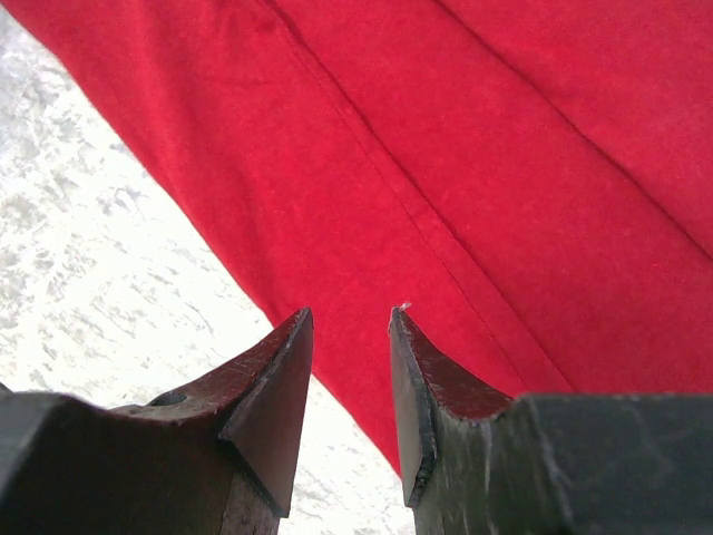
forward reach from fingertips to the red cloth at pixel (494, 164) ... 4.0in
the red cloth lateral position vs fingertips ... 2.8in to the right
